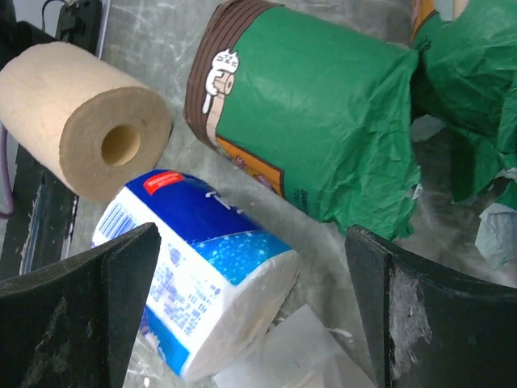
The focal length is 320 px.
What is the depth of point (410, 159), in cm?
15.4
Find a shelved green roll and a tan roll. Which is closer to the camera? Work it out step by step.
Shelved green roll: at (296, 96), depth ≈ 16.9 cm
Tan roll: at (86, 120), depth ≈ 24.2 cm
Depths: 16.9 < 24.2
Closer to the camera: shelved green roll
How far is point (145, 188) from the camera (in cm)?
21.0
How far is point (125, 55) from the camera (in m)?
0.375
